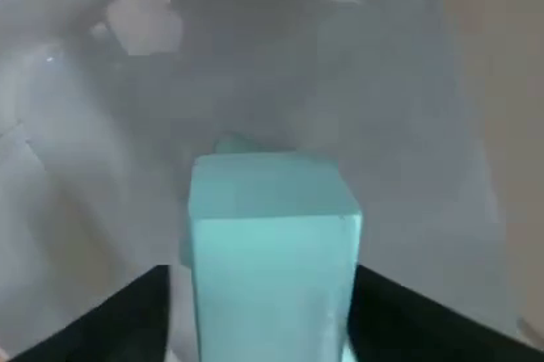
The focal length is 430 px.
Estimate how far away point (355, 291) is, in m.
0.093
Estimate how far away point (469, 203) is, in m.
0.140
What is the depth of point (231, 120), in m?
0.128
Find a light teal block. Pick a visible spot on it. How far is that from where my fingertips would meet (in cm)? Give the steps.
Where the fingertips would meet: at (262, 280), depth ≈ 10.9 cm
Light teal block: at (274, 211), depth ≈ 7.7 cm
Ahead = object depth - fingertip depth = 7.7 - 10.9 = -3.2 cm
Right of the fingertips ≈ -0.1 cm
Down from the fingertips ≈ -1.8 cm
Total distance = sqrt(ahead^2 + right^2 + down^2) = sqrt((-3.2)^2 + (-0.1)^2 + (-1.8)^2) = 3.7 cm
